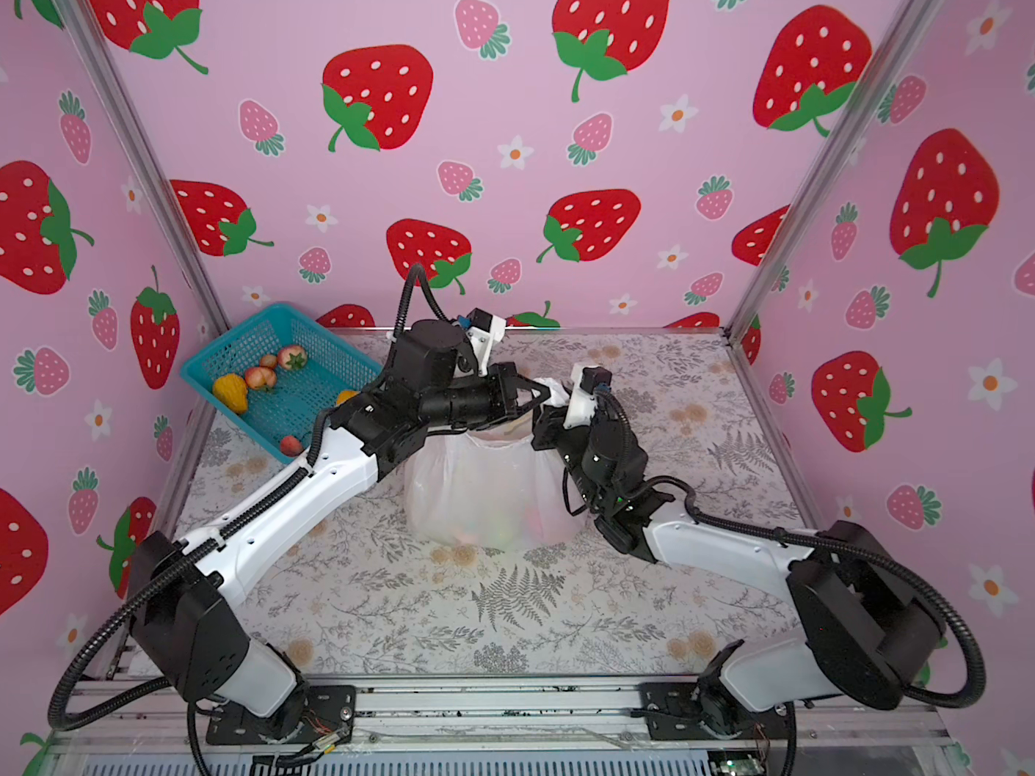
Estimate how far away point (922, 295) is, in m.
0.770
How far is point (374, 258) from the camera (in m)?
1.135
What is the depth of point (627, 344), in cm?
121.6
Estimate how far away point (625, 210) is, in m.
1.053
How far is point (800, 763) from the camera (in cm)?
71.7
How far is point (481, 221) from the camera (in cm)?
106.3
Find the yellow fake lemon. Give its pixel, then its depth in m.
(232, 389), 1.068 m
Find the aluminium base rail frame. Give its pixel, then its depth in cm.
(404, 736), 74.0 cm
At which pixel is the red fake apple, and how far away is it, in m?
(259, 378), 1.089 m
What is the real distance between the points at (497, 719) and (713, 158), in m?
1.357
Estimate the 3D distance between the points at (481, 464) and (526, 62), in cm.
63.3
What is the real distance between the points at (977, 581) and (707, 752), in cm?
41.3
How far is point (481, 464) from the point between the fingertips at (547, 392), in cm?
14.6
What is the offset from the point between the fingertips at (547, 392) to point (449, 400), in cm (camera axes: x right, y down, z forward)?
-12.9, 0.8, -9.1
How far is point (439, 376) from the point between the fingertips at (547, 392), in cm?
19.0
